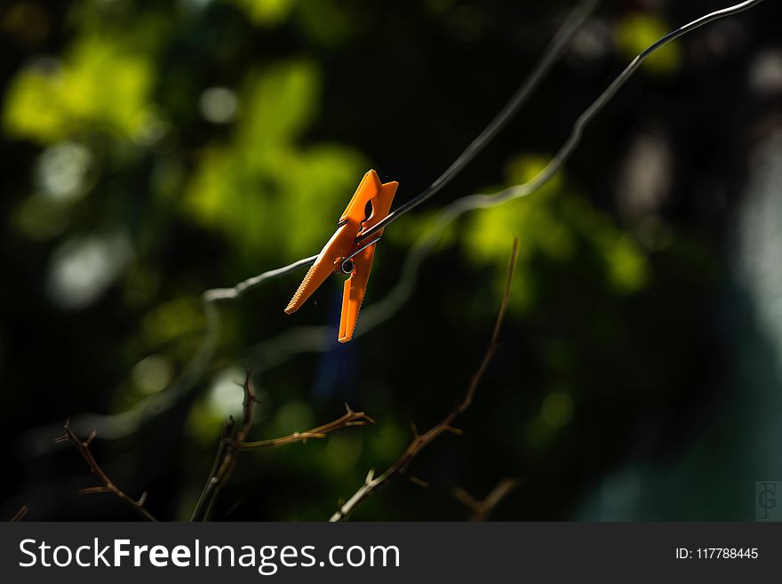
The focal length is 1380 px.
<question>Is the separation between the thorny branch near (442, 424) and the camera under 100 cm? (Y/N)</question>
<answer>Y</answer>
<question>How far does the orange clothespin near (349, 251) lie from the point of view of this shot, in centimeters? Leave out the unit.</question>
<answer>56.6</answer>
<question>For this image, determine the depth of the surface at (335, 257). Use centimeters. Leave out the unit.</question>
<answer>55.8</answer>
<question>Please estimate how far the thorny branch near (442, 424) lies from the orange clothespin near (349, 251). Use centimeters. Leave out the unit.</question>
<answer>10.8</answer>
